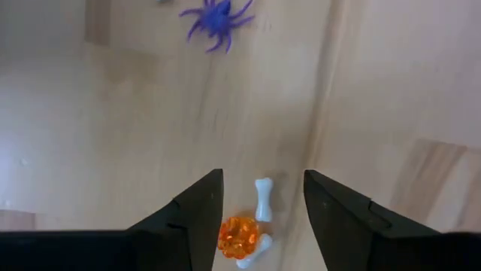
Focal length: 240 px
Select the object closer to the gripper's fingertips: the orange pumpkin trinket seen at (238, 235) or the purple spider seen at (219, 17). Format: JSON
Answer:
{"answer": "orange pumpkin trinket"}
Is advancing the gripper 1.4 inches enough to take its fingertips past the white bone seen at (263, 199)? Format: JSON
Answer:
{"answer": true}
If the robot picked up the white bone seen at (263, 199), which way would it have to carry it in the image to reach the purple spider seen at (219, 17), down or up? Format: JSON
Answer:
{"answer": "up"}
